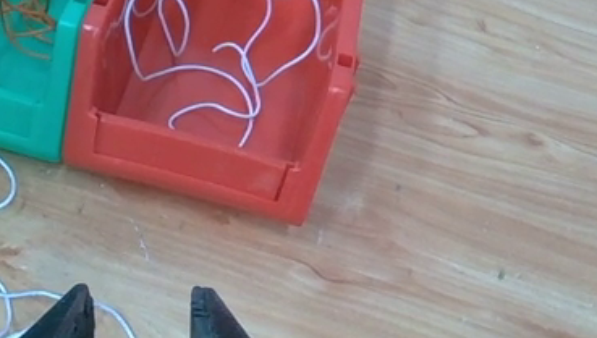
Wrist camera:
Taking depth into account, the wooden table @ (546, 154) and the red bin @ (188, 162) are 206 millimetres apart.
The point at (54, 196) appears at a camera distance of 341 millimetres.
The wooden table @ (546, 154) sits 412 millimetres from the camera.
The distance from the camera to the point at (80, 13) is 305 millimetres.
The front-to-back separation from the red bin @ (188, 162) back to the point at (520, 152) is 88 millimetres.
